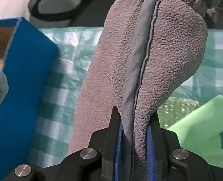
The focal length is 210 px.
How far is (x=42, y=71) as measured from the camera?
37.8 cm

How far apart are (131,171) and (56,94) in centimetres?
29.4

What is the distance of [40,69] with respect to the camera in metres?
0.372

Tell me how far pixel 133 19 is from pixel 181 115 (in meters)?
0.197

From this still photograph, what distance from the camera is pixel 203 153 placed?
0.251m

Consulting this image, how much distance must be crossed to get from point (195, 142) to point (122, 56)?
190 mm

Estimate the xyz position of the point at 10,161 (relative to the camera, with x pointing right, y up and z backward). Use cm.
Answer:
(-18.0, -13.0, -33.1)

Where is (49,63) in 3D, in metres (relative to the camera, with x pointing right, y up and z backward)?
(-0.121, 0.049, -0.393)

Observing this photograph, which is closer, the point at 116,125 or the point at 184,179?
the point at 184,179

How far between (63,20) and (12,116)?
0.505 meters

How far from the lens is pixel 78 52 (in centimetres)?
38.3

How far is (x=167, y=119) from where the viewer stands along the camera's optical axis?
28.1 cm

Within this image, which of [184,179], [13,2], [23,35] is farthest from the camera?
[13,2]

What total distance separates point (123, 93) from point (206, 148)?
0.197 metres

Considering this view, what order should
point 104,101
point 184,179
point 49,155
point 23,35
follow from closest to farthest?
point 184,179 → point 104,101 → point 23,35 → point 49,155

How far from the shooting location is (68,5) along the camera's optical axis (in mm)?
1196

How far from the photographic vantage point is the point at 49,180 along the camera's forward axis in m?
0.073

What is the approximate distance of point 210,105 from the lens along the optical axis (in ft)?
0.874

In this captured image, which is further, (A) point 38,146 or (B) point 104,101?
(A) point 38,146

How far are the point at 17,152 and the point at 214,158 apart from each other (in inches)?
12.56

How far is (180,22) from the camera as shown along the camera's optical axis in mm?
108

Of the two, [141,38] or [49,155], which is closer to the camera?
[141,38]

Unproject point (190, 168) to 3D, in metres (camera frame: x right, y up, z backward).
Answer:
(0.028, -0.029, -0.070)
